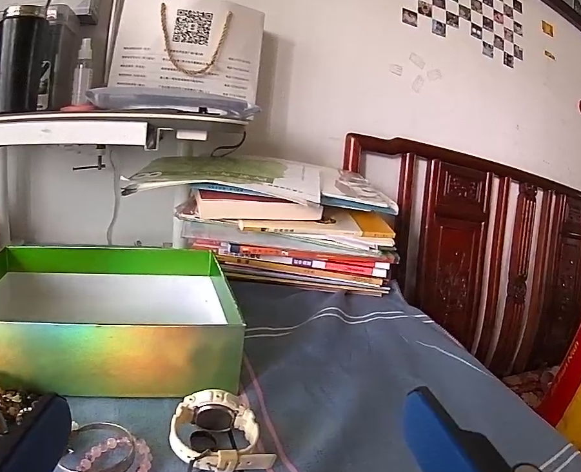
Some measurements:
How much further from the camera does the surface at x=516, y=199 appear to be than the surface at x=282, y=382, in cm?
The surface at x=516, y=199 sits 62.6 cm further back.
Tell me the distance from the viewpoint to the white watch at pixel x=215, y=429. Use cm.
Depth: 28.0 cm.
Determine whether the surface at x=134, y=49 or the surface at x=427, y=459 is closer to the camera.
Going with the surface at x=427, y=459.
